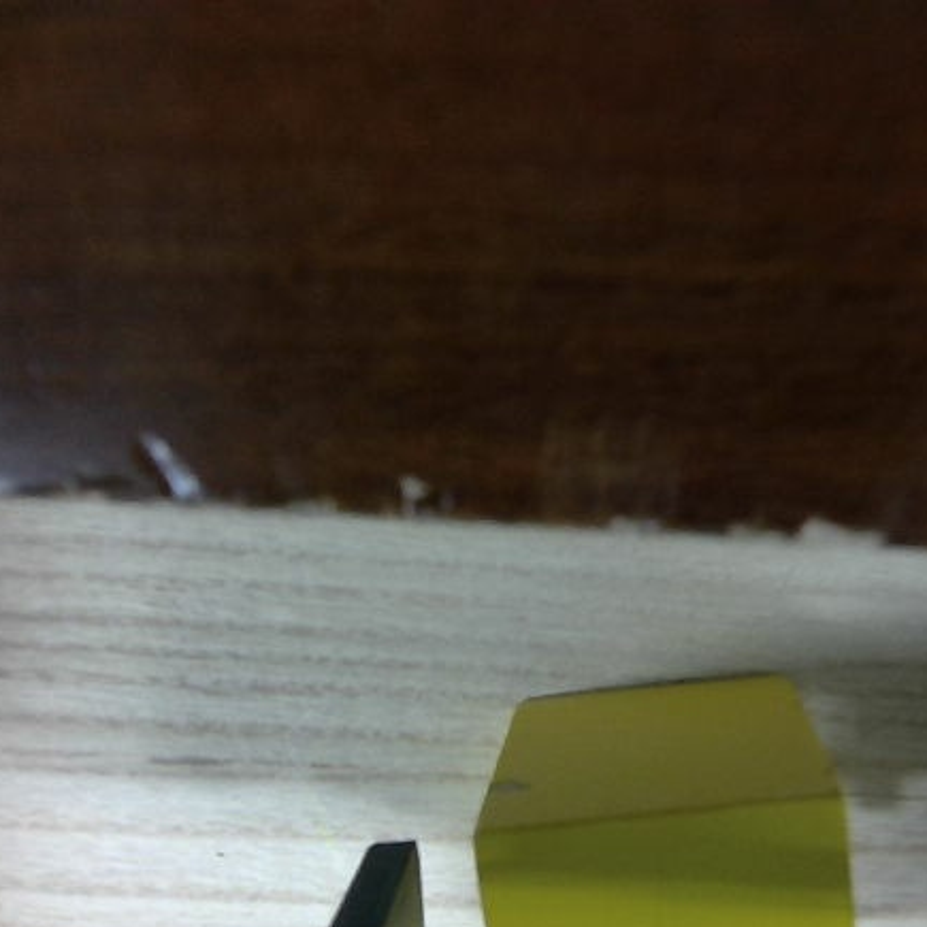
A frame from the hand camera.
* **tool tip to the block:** 34mm
